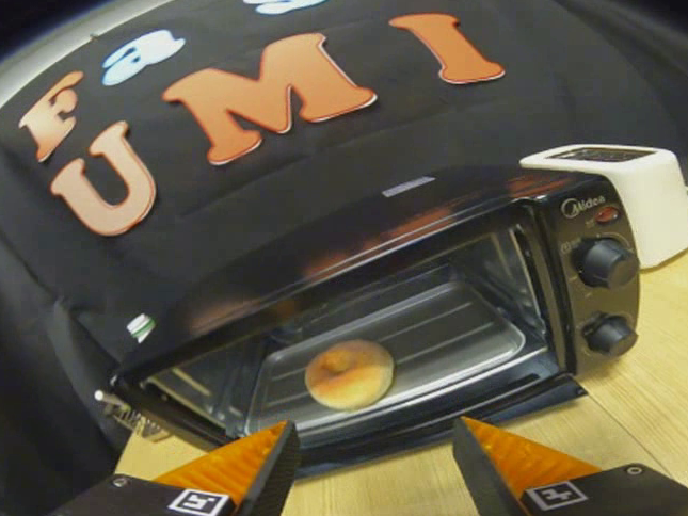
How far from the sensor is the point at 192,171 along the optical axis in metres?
0.620

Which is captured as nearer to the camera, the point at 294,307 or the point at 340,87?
the point at 294,307

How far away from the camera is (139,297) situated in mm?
733

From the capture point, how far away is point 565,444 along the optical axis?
0.552 ft

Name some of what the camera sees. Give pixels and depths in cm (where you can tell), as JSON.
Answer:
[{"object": "toaster oven", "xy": [363, 304]}, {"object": "bun", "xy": [348, 374], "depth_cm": 23.6}]

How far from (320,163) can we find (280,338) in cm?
37.3

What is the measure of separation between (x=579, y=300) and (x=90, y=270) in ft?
3.067

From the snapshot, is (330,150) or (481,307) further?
(330,150)

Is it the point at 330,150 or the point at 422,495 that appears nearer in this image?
the point at 422,495

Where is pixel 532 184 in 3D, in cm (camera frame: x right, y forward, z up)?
(10.9, 18.2, 5.4)

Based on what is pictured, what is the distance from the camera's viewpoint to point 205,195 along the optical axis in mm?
641

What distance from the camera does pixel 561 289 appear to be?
163 mm

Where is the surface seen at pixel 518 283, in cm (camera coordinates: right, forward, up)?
(11.0, 20.0, -1.5)

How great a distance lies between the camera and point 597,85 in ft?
1.741

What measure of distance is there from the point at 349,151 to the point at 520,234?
0.497 meters

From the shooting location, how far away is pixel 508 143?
60.1cm

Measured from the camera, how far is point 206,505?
2.47 inches

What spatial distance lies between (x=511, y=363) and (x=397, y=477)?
0.451 feet
